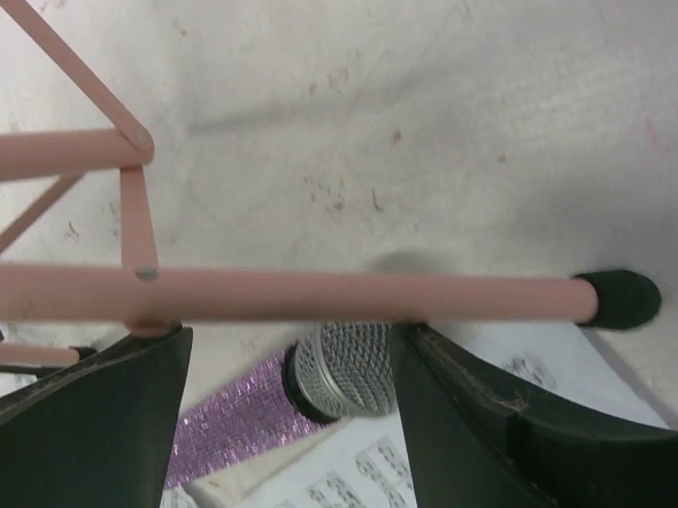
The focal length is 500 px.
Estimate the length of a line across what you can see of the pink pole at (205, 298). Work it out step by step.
Physical size ≈ 1.2 cm
Edge pixels: (205, 270), (205, 319)
Apparent size = 319 − 270 = 49 px
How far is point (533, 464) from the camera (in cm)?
6.1
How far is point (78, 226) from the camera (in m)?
0.365
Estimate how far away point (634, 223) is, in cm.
16.0
